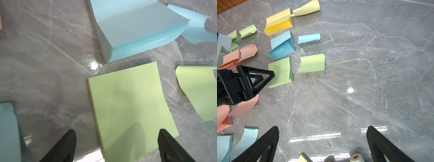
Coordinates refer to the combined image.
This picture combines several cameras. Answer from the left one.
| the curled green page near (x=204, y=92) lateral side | Right |
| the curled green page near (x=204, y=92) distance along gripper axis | 6.3 centimetres |
